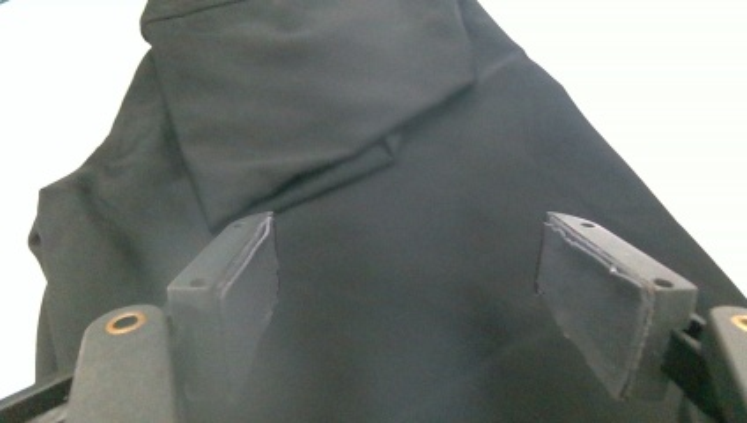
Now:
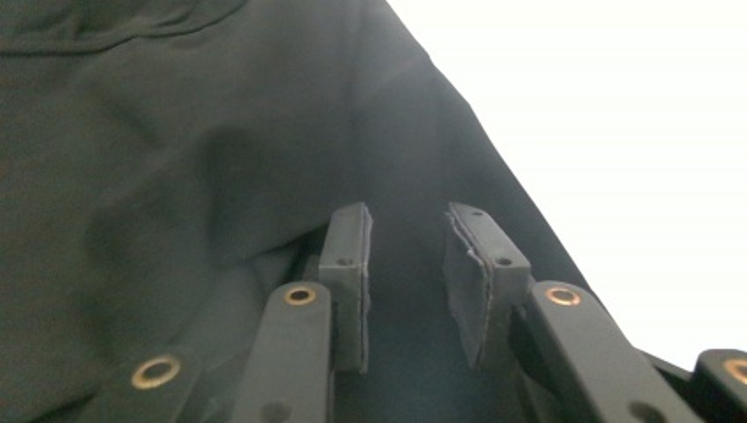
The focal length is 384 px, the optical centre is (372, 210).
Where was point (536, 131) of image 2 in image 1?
[621, 112]
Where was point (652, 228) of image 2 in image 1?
[740, 188]
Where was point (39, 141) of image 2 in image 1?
[235, 121]
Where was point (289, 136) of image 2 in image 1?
[414, 116]
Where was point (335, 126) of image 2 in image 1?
[449, 109]
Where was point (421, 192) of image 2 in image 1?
[523, 156]
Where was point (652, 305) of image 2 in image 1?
[743, 250]
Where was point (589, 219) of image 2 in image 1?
[675, 180]
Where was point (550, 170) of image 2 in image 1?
[636, 142]
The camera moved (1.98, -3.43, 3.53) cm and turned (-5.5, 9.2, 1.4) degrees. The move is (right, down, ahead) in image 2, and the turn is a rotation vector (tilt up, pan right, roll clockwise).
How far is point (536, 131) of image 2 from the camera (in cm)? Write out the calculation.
Same point in image 1: (621, 112)
Lens distortion: small
Without the rotation = (621, 112) rotated by (5.5, -9.2, -1.4) degrees = (544, 77)
Disparity in y = 77 - 131 = -54 px
Pixels from centre = 77 - 210 = -133 px
Depth = (focal length * move down - pixels from centre * move ahead) / disparity = (384 * (-3.43) - (-133) * 3.53) / (-54) = (-1317.12 - (-469.49)) / (-54) = -847.63 / (-54) = 15.7 cm
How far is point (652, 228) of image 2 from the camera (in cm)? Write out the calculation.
Same point in image 1: (740, 188)
Lens distortion: small
Without the rotation = (740, 188) rotated by (5.5, -9.2, -1.4) degrees = (639, 148)
Disparity in y = 148 - 228 = -80 px
Pixels from centre = 148 - 210 = -62 px
Depth = (focal length * move down - pixels from centre * move ahead) / disparity = (384 * (-3.43) - (-62) * 3.53) / (-80) = (-1317.12 - (-218.86)) / (-80) = -1098.26 / (-80) = 13.7 cm
